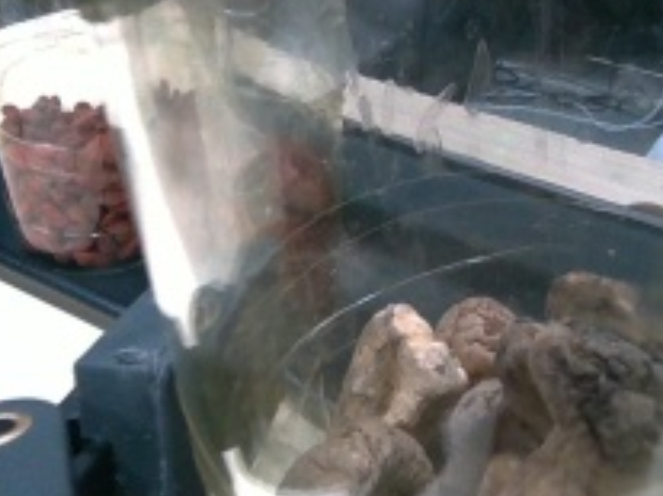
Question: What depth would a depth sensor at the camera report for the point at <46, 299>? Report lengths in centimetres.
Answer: 30.8 cm

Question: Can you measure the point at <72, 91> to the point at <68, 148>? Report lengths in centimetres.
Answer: 2.2 cm

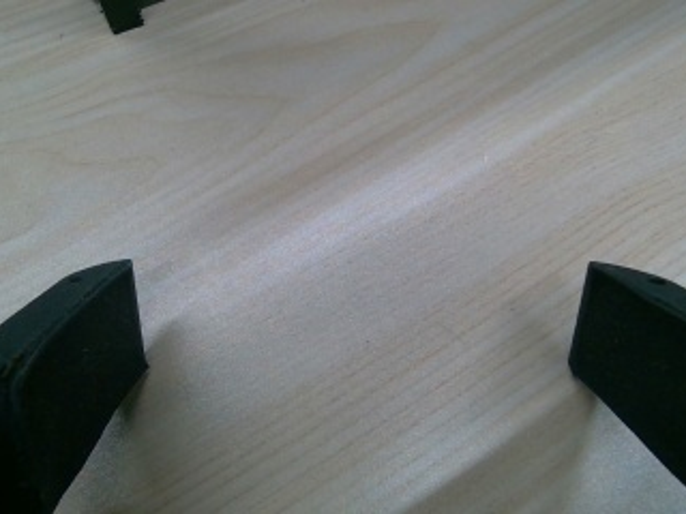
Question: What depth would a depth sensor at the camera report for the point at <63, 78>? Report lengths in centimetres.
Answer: 13.2 cm

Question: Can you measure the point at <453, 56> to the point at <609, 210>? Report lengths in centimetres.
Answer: 6.4 cm

